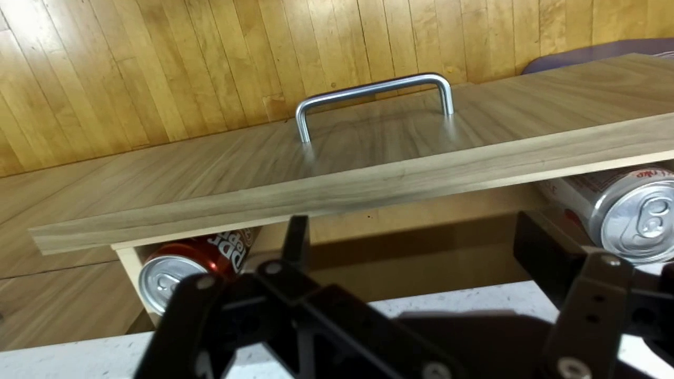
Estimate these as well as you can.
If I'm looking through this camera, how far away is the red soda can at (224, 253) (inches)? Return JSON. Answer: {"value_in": 10.4}
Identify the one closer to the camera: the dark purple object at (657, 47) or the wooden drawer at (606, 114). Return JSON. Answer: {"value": "wooden drawer"}
